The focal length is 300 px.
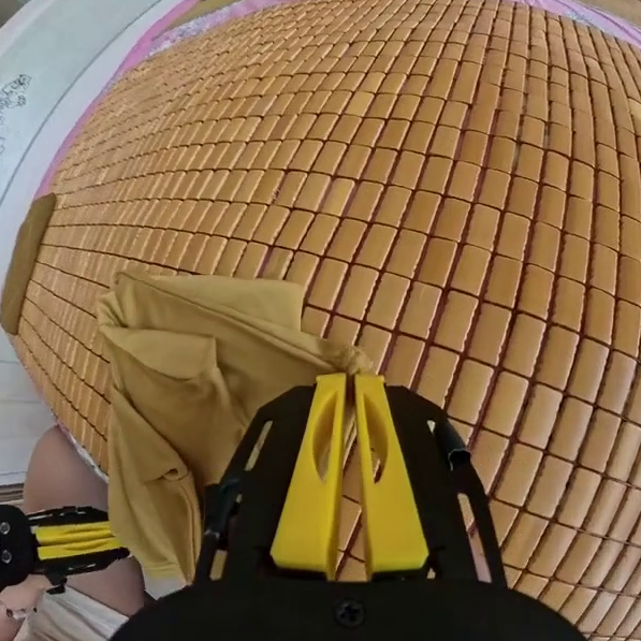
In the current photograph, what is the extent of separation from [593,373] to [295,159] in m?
0.291

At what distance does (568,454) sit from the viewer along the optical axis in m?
0.131

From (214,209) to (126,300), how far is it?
125 millimetres

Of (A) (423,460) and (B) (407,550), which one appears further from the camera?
(A) (423,460)

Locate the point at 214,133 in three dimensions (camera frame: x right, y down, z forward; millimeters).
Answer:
(-130, -227, 321)

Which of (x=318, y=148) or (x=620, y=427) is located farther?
(x=318, y=148)

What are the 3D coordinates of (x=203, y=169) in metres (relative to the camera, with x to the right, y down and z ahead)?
(-0.132, -0.172, 0.310)

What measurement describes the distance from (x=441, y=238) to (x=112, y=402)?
13.03 inches

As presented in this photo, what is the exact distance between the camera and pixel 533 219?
182 millimetres

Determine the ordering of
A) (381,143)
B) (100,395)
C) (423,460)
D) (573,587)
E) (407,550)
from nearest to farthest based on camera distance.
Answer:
(407,550), (423,460), (573,587), (381,143), (100,395)

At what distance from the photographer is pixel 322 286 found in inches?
8.60

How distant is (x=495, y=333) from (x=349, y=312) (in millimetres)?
98

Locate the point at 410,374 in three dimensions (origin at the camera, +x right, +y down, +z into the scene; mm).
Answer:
(57, 33, 181)

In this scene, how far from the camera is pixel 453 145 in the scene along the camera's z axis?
8.55 inches

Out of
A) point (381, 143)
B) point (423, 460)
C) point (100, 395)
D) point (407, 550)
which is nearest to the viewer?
point (407, 550)

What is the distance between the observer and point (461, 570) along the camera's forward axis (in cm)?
4.2

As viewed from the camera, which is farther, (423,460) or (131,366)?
(131,366)

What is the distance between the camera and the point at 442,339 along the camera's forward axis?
18.0 cm

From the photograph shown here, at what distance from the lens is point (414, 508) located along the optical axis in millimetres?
58

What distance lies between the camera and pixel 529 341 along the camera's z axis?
0.523ft

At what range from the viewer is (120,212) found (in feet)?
1.168

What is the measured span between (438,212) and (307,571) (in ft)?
0.745

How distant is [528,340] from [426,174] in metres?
0.149
